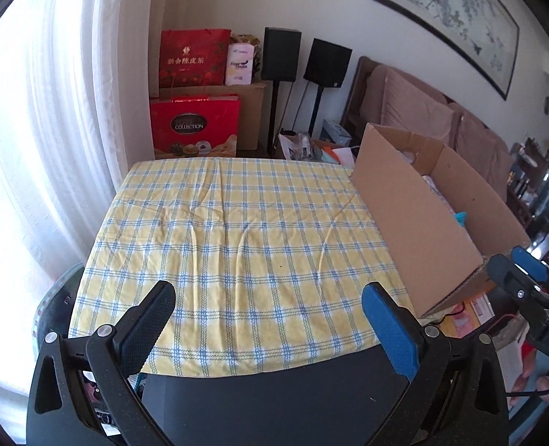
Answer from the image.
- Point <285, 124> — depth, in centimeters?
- ~112.1 centimeters
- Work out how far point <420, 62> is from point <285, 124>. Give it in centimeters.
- ~97.8 centimeters
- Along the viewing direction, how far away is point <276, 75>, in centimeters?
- ~73.0 centimeters
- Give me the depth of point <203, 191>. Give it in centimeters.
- ~37.2 centimeters
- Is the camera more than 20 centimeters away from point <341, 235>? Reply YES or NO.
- YES
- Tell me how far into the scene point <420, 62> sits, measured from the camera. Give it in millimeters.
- ~872 millimeters
